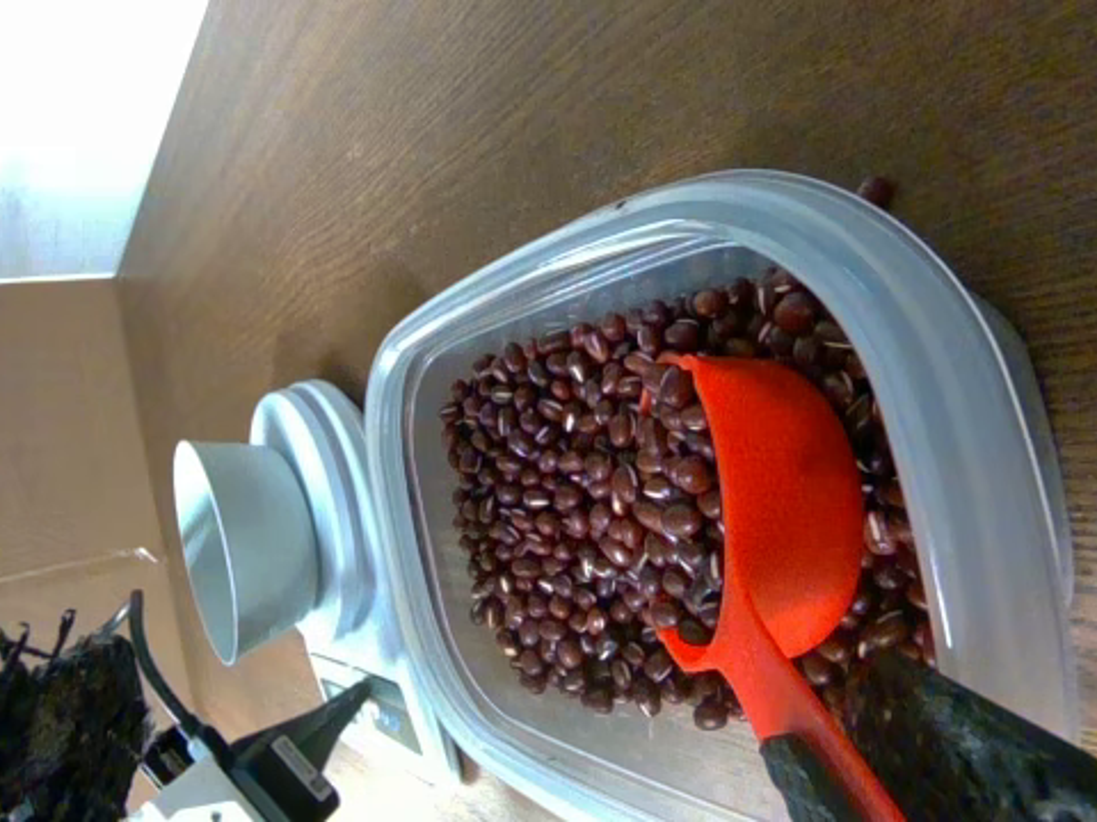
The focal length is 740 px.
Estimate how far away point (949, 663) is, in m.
0.085
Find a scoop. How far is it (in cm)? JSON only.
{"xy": [785, 457], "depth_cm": 12.1}
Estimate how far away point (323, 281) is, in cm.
42.4
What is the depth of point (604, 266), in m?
0.132
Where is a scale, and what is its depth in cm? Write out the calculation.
Location: (309, 418)
Opposite edges: (291, 387), (397, 763)
Apparent size = sqrt((397 - 291)^2 + (763 - 387)^2) = 391 px
Real size ≈ 21.0 cm
Depth = focal length * real size / apparent size = 740 * 21.0 / 391 = 39.7 cm
